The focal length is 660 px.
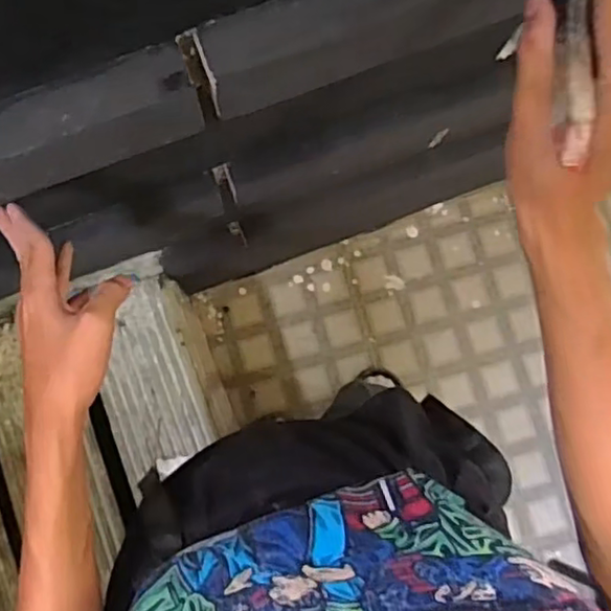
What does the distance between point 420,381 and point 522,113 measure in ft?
3.79

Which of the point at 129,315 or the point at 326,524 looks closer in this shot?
the point at 326,524

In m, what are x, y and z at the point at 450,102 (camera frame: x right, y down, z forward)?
(0.156, -0.230, 0.753)

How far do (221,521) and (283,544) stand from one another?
5.02 inches

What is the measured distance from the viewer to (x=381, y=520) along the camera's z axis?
0.39 meters

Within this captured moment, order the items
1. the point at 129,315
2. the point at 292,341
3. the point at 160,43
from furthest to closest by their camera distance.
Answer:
1. the point at 292,341
2. the point at 129,315
3. the point at 160,43

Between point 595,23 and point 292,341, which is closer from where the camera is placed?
point 595,23

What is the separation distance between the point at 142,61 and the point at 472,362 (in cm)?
122.1

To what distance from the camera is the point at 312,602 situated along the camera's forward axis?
30.4 centimetres

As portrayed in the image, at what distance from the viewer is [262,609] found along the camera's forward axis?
30.2 centimetres

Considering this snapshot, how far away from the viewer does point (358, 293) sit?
1521 mm

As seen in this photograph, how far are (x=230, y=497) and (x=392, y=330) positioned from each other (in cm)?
105.9

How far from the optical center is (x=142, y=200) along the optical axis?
26.84 inches

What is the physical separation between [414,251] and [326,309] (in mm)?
239

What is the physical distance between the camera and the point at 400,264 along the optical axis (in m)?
1.54

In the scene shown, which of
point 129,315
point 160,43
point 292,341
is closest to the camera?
point 160,43

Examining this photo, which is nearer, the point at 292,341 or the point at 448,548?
the point at 448,548

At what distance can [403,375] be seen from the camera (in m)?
1.51

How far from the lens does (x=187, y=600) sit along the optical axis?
35.8 centimetres

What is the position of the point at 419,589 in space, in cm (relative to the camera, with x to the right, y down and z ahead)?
(4.9, 12.8, 31.9)

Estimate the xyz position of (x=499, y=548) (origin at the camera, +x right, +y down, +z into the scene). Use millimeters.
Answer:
(92, 118, 347)

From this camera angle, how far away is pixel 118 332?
0.95m

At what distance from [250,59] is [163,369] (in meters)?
0.58
